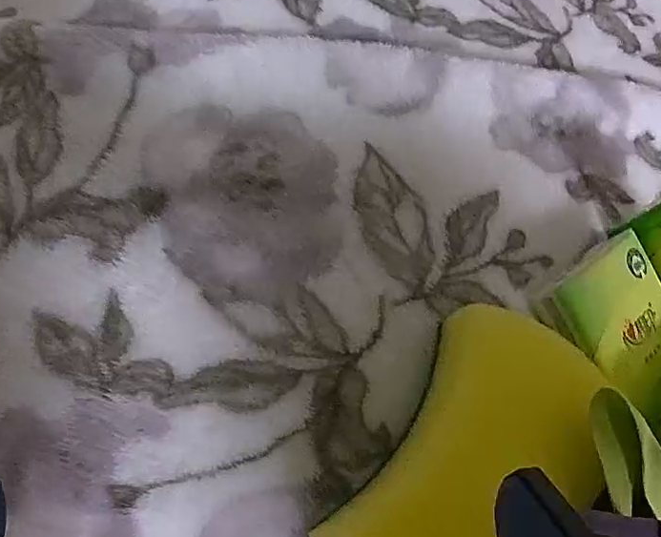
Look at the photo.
Input: whats closer to the camera pixel <359, 212> or pixel <426, 2>
Tell me briefly.
Output: Looks like pixel <359, 212>.
Input: How far off is pixel <247, 48> from whoever took this picture, in centimetres? Answer in a sentence.
Output: It's 19.1 centimetres away.
Input: depth of pixel <240, 141>
Use centimetres. Tell me briefly.
Output: Close to 19.3 centimetres.
Input: How far does the camera sit from pixel <40, 403>, in centimetres? Answer in a sentence.
Output: The depth is 15.6 centimetres.
Input: Please tell me the depth of pixel <83, 419> as seen from the camera. Use centimetres. Tell me briefly.
Output: 15.9 centimetres, roughly.
Input: What's the range from the camera to pixel <642, 23>, in centimetres? Answer in a sentence.
Output: I'd say 27.2 centimetres.
